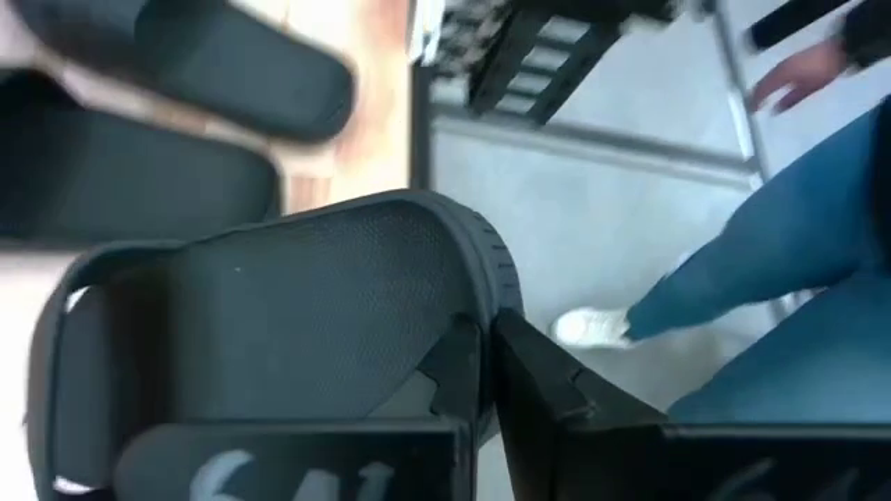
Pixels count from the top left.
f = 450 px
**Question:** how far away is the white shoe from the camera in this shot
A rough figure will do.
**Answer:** 48in

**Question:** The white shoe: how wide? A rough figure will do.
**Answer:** 4in

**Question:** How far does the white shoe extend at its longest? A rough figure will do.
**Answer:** 8in

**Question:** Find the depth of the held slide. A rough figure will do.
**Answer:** 6in

